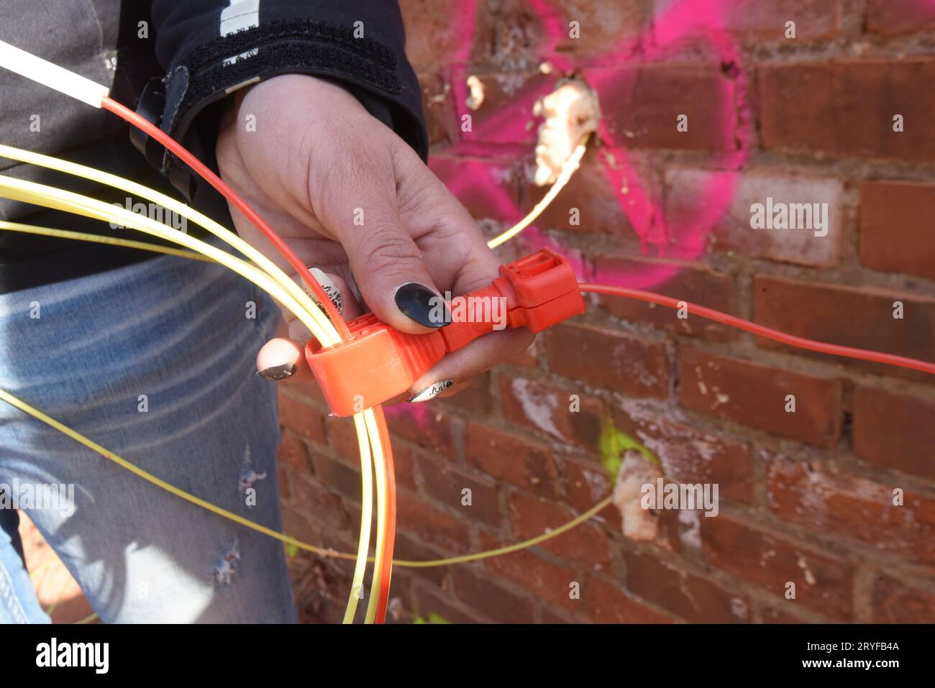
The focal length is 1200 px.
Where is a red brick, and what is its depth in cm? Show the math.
Location: (739, 214)
Opposite edges: (666, 198), (841, 229)
Size in the image = √((841 − 666)² + (229 − 198)²) = 178 px
Actual size ≈ 17.0 cm
Depth = focal length × actual size ÷ size in the image = 1200 × 17.0 ÷ 178 = 114.6 cm
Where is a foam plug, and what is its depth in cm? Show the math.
Location: (563, 126)
Opposite edges: (539, 185), (582, 80)
Size in the image = √((582 − 539)² + (185 − 80)²) = 113 px
Actual size ≈ 11.7 cm
Depth = focal length × actual size ÷ size in the image = 1200 × 11.7 ÷ 113 = 124.2 cm
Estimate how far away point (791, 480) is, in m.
1.214
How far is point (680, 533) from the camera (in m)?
1.354
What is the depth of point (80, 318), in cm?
110.6
